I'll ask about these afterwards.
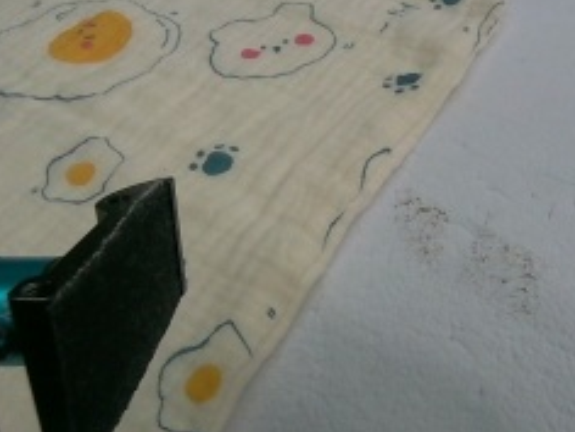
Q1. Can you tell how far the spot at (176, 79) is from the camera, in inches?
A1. The photo places the spot at (176, 79) at a depth of 8.7 in.

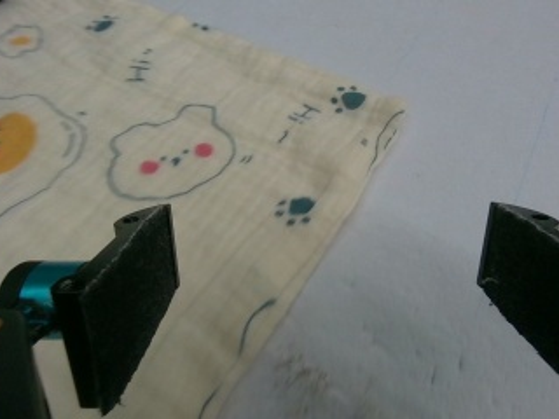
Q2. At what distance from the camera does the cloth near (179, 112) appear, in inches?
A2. Along the camera's viewing axis, the cloth near (179, 112) is 7.2 in out.

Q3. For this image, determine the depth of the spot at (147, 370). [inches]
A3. Judging by eye, the spot at (147, 370) is 4.8 in from the camera.

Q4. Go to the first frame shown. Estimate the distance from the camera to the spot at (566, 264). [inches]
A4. The spot at (566, 264) sits 6.0 in from the camera.

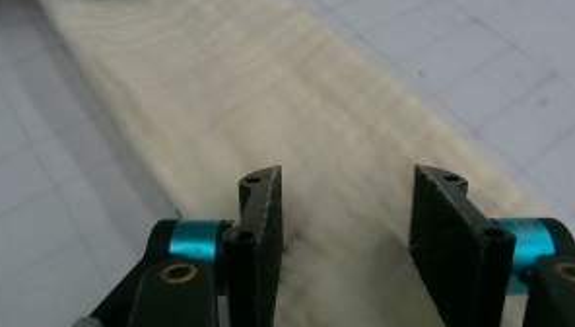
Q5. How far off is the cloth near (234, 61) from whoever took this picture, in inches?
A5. From the lens, the cloth near (234, 61) is about 6.0 in away.

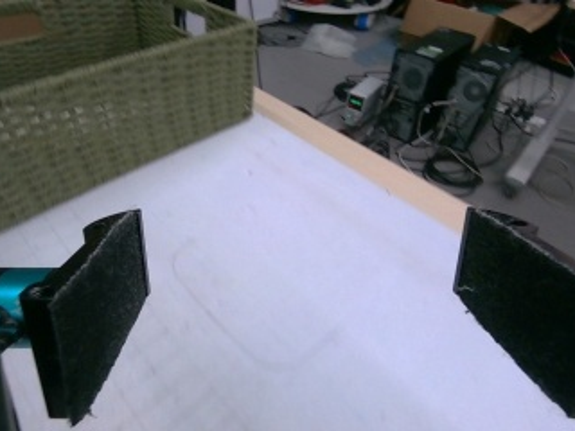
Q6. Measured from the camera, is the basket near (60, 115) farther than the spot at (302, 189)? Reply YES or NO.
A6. NO.

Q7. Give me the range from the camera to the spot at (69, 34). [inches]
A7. The spot at (69, 34) sits 20.3 in from the camera.

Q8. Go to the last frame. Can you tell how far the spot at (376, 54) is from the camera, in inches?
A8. From the lens, the spot at (376, 54) is about 94.5 in away.

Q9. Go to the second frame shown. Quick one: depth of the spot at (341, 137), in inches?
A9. Seen from the camera, the spot at (341, 137) lies at a depth of 6.7 in.

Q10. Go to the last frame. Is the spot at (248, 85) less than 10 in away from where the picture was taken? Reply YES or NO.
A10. NO.

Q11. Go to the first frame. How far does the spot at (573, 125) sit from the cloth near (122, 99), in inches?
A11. From the cloth near (122, 99) to the spot at (573, 125) it is 6.8 in.

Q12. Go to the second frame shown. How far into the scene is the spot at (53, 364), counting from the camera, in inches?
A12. The depth of the spot at (53, 364) is 4.5 in.

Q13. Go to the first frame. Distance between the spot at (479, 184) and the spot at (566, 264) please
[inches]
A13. distance from the spot at (479, 184) to the spot at (566, 264) is roughly 1.5 in

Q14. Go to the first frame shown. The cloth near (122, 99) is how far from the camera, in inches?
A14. The range from the camera to the cloth near (122, 99) is 8.5 in.

